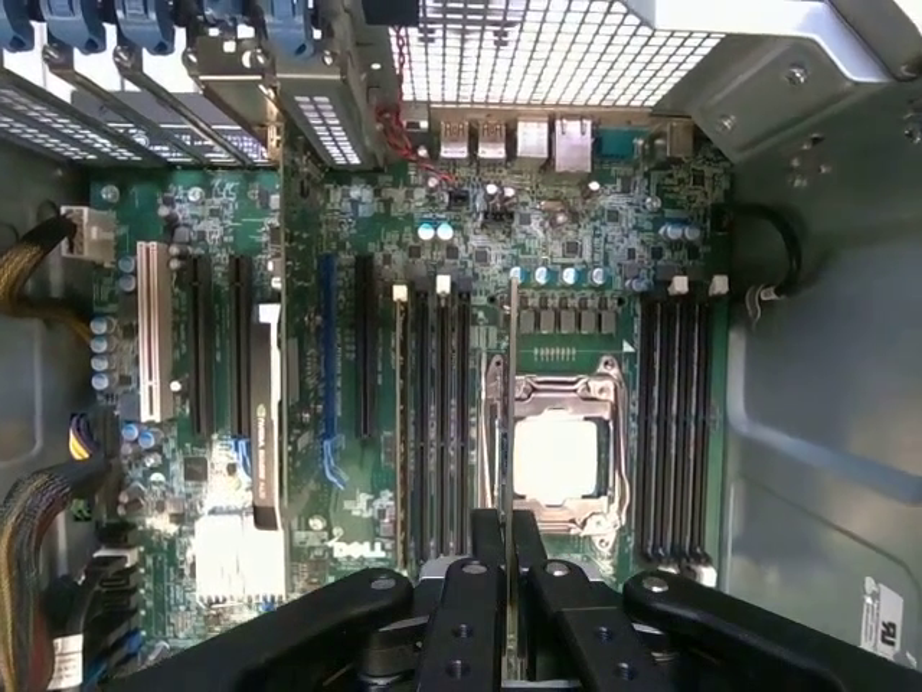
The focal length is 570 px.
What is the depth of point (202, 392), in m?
0.275
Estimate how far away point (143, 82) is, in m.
0.181
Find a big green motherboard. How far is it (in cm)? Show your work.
Position in the image: (319, 426)
Edge pixels: (115, 407), (725, 337)
Apparent size = sqrt((725 - 115)**2 + (407 - 337)**2) = 614 px
Physical size ~ 31.0 cm
Distance = focal length * physical size / apparent size = 570 * 31.0 / 614 = 28.8 cm
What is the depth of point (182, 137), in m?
0.236
